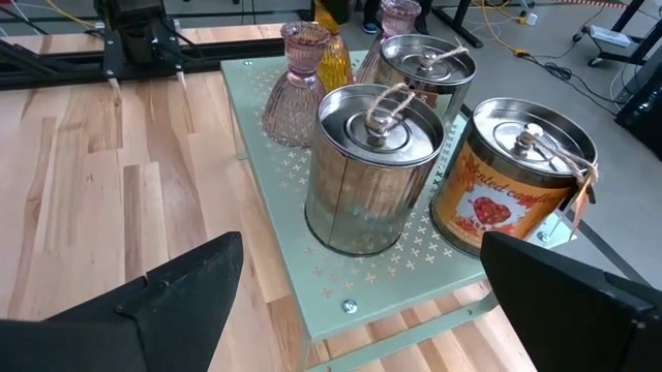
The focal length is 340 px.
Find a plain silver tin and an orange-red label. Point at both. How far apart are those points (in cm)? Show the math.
Plain silver tin: at (372, 171), depth ≈ 17.9 cm
Orange-red label: at (507, 181), depth ≈ 19.5 cm
Difference in the image plane ≈ 8.1 cm
Depth difference = 19.5 − 17.9 = 1.6 cm
Straight-line distance = √(difference in the image plane² + depth difference²) = √(8.1² + 1.6²) = 8.3 cm
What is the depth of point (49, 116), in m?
0.500
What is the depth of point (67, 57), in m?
0.571
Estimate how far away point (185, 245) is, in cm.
38.8
